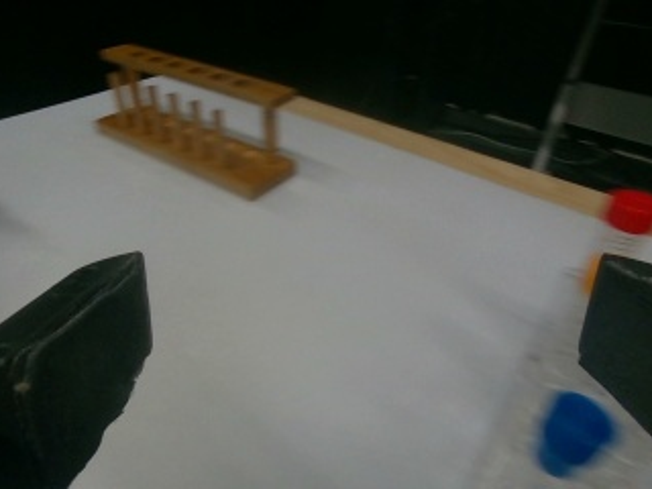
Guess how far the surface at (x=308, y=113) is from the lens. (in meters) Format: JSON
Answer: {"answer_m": 0.633}
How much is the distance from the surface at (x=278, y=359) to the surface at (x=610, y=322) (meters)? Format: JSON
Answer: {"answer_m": 0.211}
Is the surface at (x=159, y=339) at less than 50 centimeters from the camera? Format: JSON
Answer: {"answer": true}
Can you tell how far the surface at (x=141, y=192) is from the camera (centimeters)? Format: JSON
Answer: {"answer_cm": 40.9}
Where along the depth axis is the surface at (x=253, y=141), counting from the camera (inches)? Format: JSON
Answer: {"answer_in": 19.8}
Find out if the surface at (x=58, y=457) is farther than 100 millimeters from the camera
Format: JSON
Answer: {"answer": false}
